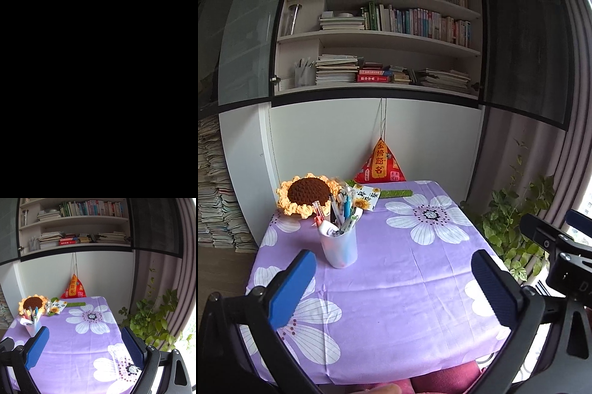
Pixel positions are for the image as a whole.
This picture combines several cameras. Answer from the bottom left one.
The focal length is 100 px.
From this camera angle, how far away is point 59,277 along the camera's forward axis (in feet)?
2.607

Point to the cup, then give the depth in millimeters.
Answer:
(34, 327), 314 millimeters

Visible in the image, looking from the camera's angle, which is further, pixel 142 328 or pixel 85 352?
pixel 142 328

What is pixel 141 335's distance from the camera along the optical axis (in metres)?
0.586

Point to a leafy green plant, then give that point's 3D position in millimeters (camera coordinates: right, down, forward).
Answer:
(151, 321), at (366, 168, 590)

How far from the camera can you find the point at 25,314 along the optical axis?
0.330 m

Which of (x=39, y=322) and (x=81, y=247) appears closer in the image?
(x=39, y=322)

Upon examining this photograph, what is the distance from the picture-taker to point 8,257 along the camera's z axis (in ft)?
1.813

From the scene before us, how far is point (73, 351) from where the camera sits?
0.320 meters

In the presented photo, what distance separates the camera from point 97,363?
28.2 cm

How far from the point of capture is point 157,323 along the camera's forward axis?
0.567 m

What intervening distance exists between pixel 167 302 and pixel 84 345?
0.591 metres

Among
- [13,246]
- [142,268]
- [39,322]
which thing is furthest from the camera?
[142,268]

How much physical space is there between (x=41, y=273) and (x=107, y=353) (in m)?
0.780

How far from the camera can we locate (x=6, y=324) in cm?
88.1

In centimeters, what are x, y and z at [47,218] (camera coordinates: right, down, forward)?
(-39.5, -67.2, 58.4)

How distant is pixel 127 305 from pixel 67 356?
2.943ft

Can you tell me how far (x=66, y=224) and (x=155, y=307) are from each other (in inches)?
43.09

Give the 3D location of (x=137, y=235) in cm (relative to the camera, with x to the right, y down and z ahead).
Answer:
(37.3, -54.8, 74.1)
